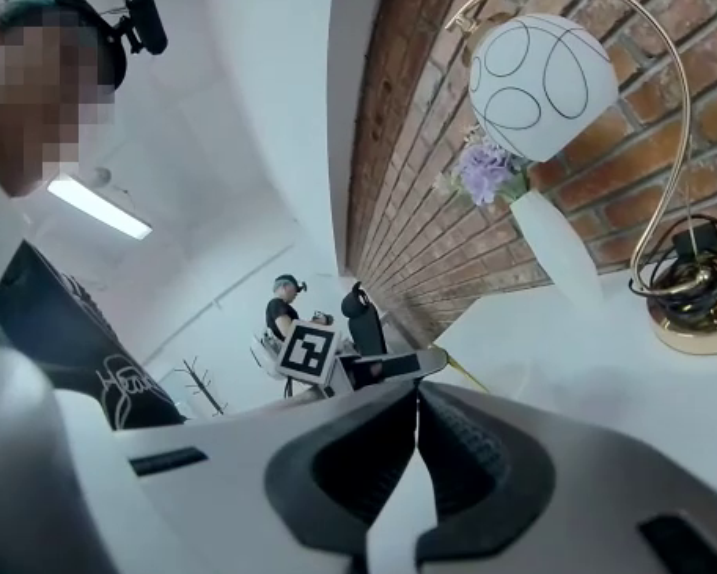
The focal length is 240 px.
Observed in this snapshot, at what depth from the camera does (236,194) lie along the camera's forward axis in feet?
10.099

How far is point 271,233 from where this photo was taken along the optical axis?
317.9cm

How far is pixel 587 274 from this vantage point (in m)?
0.243

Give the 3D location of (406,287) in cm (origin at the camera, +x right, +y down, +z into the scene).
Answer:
(28.9, 0.2, 142.8)

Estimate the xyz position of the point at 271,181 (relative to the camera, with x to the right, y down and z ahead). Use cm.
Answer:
(-124.9, -141.5, 312.7)

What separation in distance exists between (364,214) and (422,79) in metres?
0.868

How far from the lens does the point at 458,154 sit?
44.1cm

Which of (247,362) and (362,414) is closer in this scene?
(362,414)

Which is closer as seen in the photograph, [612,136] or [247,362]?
[612,136]

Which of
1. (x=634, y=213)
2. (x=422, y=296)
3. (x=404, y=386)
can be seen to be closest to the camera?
(x=404, y=386)

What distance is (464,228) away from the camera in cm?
58.8

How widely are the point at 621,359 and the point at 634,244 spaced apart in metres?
0.200

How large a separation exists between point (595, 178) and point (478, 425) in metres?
0.396

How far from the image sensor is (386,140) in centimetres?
64.1

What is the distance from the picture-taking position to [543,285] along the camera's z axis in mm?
443

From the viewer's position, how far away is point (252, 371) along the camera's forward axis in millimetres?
2952

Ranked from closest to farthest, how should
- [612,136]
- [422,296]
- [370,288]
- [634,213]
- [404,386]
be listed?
1. [404,386]
2. [612,136]
3. [634,213]
4. [422,296]
5. [370,288]

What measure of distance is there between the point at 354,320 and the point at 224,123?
7.423ft

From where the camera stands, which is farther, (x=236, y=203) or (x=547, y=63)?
(x=236, y=203)

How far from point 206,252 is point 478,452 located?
146.76 inches

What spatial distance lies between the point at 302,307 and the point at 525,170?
118.73 inches

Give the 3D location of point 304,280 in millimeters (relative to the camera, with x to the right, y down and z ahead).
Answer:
(-705, -77, 3138)

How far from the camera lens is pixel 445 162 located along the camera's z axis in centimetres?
49.1
